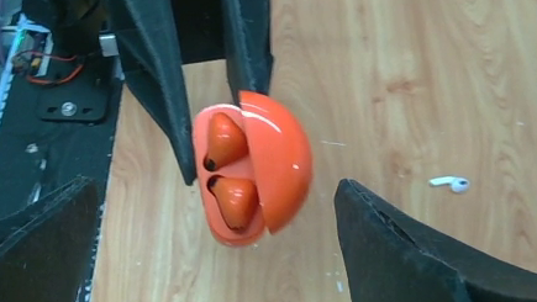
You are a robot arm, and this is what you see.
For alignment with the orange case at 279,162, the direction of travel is right.
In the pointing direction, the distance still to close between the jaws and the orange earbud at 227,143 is 1.5 cm.
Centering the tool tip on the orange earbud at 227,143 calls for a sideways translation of 0.4 cm right.
